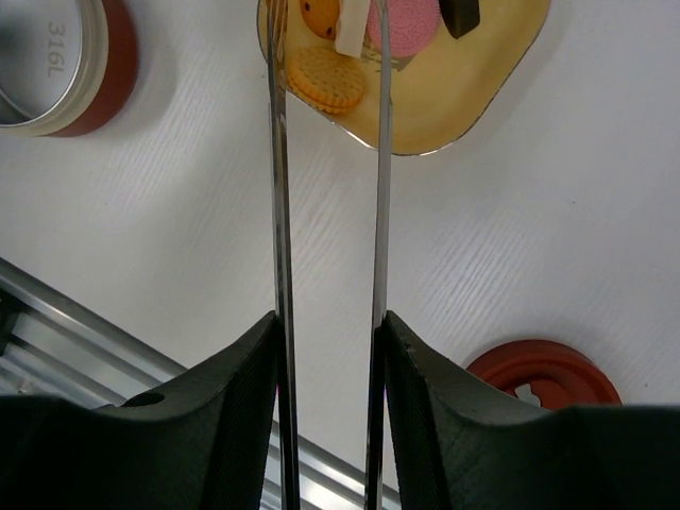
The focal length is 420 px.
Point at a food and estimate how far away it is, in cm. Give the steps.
Position in the image: (326, 79)
Opposite edges: (289, 64), (362, 96)
Size in the image = √((362 − 289)² + (96 − 64)²) = 80 px
Real size ≈ 4.5 cm
Depth = focal length × real size ÷ size in the image = 420 × 4.5 ÷ 80 = 23.6 cm
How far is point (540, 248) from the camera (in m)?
0.279
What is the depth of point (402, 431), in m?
0.094
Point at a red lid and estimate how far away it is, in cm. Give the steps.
Position in the image: (563, 377)
Opposite edges: (487, 351), (620, 400)
Size in the image = √((620 − 487)² + (400 − 351)²) = 142 px
Real size ≈ 9.3 cm
Depth = focal length × real size ÷ size in the image = 420 × 9.3 ÷ 142 = 27.5 cm
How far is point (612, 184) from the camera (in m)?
0.266
